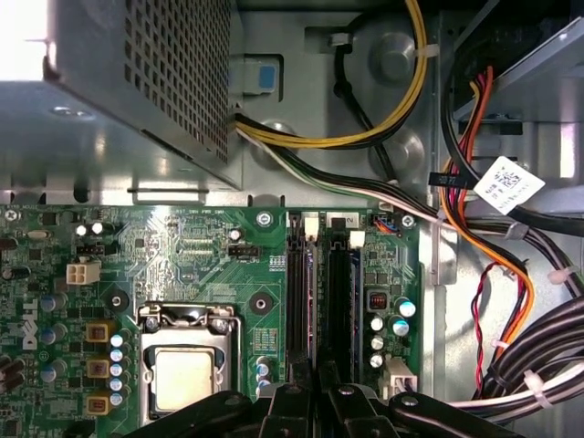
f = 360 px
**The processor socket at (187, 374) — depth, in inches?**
7.1 in

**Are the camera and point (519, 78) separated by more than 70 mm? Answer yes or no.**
yes

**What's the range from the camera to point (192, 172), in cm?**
12.6 cm

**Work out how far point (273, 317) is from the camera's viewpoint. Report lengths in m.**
0.184 m

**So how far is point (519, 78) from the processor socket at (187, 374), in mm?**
194 mm

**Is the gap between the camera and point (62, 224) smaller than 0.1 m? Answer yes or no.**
no

